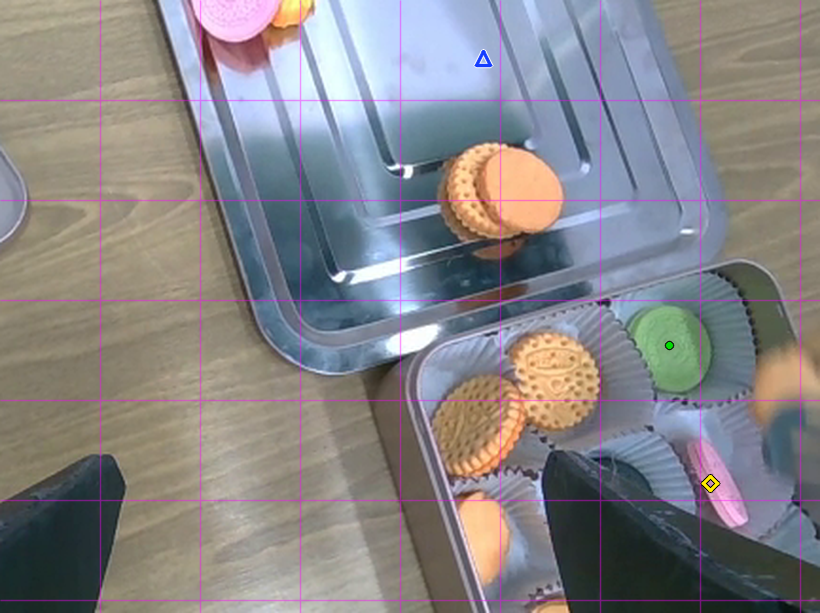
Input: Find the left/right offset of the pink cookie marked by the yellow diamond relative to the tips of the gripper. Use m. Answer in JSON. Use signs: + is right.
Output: {"right_m": 0.177}
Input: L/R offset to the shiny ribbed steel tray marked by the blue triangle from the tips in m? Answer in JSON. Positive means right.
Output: {"right_m": 0.080}
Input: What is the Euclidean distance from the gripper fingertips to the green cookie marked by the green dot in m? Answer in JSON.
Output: {"value_m": 0.283}
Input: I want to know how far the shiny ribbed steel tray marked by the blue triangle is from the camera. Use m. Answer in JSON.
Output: {"value_m": 0.387}
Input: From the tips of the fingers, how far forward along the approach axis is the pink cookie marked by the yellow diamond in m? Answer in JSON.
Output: {"value_m": 0.102}
